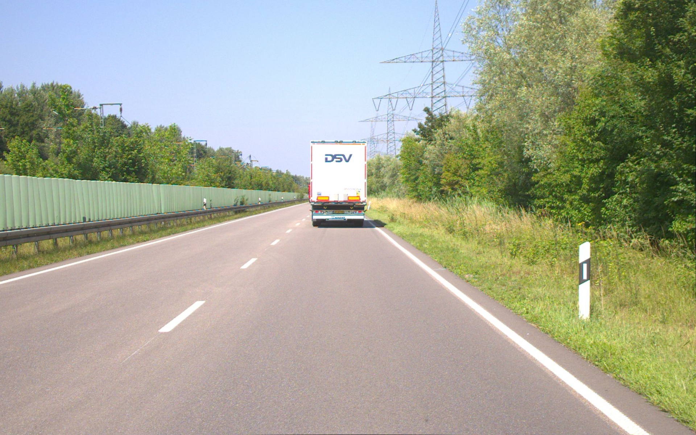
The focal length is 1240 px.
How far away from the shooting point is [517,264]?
85.5ft

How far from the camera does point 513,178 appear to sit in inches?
1971

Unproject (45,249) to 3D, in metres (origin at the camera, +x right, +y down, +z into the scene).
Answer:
(-7.24, 0.87, 29.91)

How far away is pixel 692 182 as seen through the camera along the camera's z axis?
990 inches

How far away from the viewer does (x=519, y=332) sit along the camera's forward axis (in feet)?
45.7

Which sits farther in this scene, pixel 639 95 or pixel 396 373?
pixel 639 95

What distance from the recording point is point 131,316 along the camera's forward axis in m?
15.6

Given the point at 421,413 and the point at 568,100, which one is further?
the point at 568,100

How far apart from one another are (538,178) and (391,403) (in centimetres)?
3843

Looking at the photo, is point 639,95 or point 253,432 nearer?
point 253,432

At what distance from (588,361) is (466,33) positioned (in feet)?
111

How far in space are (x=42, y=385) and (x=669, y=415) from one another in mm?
4857

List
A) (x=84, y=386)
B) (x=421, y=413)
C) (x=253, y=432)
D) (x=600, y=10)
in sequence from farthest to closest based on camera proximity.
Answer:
(x=600, y=10) > (x=84, y=386) > (x=421, y=413) > (x=253, y=432)

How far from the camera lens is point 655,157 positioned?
29922 mm

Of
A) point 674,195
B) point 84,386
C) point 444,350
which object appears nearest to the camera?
point 84,386

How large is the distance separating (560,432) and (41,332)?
738cm

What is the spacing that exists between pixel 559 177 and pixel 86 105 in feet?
62.2

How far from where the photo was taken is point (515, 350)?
12413 mm

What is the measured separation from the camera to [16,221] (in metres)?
27.1

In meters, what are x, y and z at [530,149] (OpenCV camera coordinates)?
(7.15, -2.44, 48.07)

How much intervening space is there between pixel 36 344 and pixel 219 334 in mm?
1977

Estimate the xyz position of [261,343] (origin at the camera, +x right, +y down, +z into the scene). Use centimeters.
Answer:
(-88, 134, 1287)

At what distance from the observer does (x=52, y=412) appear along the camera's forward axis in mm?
8777
